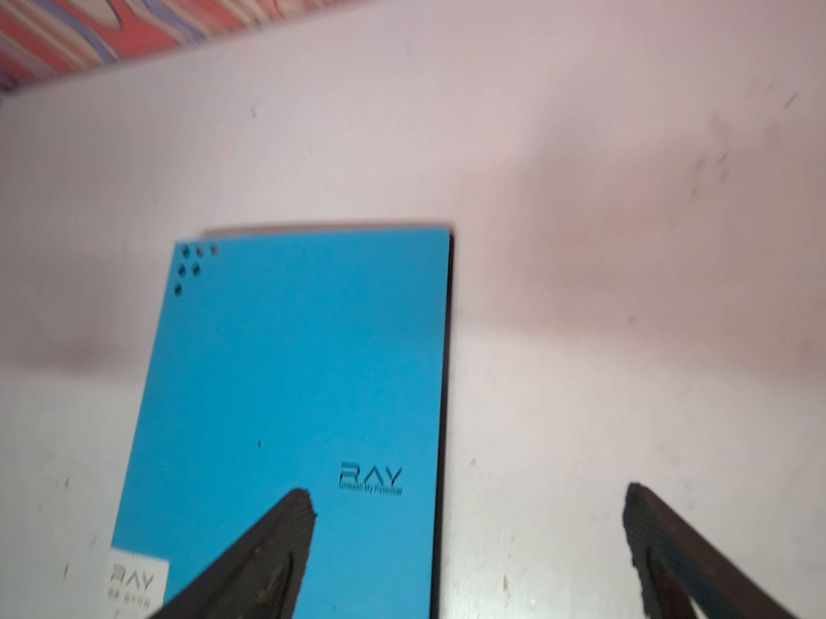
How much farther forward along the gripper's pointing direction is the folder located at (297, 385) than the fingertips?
roughly 5.2 in
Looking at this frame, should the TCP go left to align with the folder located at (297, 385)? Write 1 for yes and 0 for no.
1
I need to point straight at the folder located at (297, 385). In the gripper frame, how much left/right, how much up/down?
left: 4.5 in, down: 2.6 in
